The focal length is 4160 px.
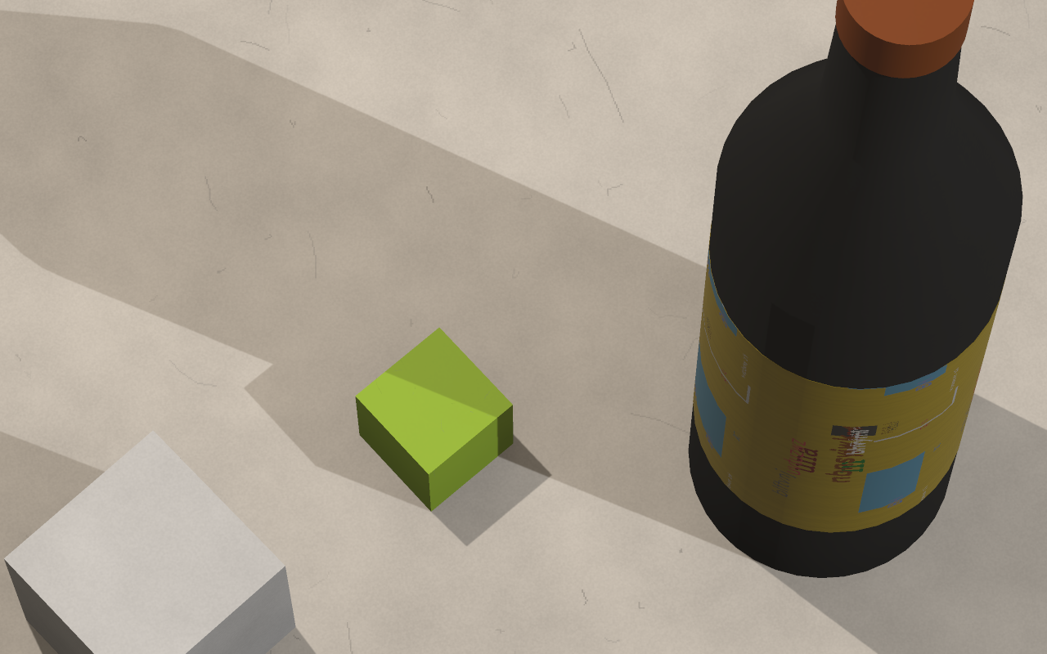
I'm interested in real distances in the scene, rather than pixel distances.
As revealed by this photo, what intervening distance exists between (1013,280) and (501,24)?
0.172m

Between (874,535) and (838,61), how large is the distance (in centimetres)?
24.4

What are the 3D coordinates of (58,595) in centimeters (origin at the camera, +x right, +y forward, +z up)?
(-12.6, 112.7, -7.3)

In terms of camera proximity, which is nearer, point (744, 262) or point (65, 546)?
point (744, 262)

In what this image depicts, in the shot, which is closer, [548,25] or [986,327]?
[986,327]

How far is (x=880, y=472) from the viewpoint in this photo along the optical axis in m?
1.107

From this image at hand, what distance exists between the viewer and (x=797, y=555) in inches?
46.06

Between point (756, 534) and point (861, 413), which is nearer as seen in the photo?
point (861, 413)

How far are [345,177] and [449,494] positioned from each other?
0.105 meters

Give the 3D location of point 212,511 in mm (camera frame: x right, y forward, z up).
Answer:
(-85, 1136, -50)

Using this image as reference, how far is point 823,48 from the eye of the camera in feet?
4.093

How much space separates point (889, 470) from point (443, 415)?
0.447 ft

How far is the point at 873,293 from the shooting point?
3.288 feet

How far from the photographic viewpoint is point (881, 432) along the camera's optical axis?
1.077m

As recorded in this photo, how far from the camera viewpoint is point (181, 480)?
1139 mm

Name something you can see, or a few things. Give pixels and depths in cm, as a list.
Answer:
- bottle [850, 293]: 100.3 cm
- cube [435, 418]: 117.0 cm

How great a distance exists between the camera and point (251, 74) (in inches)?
49.00

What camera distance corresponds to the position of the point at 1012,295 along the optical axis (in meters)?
1.218
